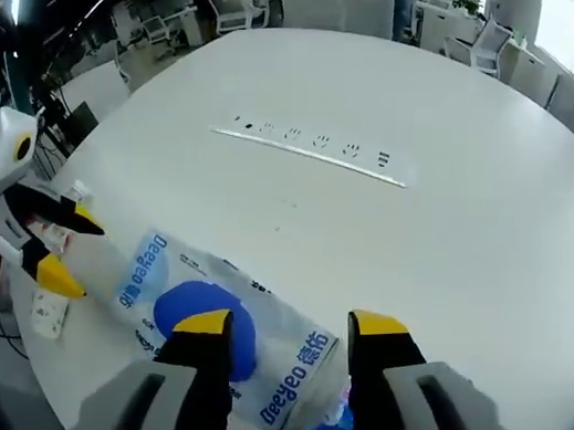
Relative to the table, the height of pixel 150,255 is 2.3 centimetres.
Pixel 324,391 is 1.9 centimetres above the table.
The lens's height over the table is 20.8 centimetres.
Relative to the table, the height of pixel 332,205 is 0.0 centimetres.
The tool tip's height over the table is 7.0 centimetres.
